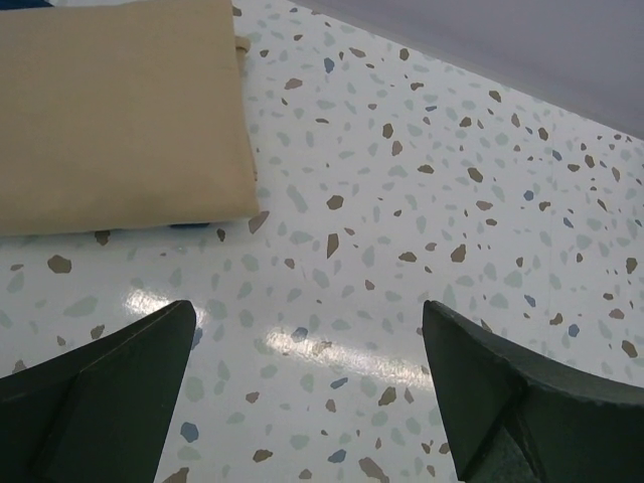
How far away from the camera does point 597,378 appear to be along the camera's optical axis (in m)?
0.08

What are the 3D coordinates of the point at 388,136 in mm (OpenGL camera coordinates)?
(67, 121, -437)

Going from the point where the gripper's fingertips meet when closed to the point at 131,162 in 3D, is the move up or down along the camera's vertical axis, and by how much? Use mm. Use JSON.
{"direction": "up", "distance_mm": 88}

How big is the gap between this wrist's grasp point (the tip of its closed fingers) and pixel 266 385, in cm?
20.5

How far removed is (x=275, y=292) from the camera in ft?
1.16

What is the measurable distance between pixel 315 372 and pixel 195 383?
9.8cm

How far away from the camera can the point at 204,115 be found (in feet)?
1.07

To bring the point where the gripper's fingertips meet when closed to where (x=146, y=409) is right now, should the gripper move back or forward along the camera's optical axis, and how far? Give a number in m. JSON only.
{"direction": "back", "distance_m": 0.041}

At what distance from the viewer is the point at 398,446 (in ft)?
1.10

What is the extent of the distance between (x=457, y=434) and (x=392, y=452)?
0.830ft

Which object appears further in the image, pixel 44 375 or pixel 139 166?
pixel 139 166

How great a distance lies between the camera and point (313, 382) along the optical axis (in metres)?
0.34

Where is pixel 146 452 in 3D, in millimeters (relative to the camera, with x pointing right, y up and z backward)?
(-50, -57, -107)

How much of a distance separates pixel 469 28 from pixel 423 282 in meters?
0.33

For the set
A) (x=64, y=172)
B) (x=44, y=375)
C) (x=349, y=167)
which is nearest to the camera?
(x=44, y=375)

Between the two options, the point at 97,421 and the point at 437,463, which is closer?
the point at 97,421

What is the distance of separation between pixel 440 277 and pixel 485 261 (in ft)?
0.19

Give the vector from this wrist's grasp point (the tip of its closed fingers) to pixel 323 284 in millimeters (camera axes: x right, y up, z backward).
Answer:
(3, -12, -217)

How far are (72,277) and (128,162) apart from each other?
0.348 feet

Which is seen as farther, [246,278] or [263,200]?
[263,200]

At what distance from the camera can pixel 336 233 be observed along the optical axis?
0.38m

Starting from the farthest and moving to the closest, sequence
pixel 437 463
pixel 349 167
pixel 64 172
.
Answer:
pixel 349 167
pixel 437 463
pixel 64 172

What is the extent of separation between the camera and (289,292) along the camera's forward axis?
13.97 inches

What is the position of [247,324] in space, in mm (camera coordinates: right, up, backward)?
(-70, -69, -337)

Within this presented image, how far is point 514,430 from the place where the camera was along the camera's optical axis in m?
0.08

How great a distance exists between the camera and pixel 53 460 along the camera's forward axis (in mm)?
71

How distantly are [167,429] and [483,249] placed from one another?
0.37 meters
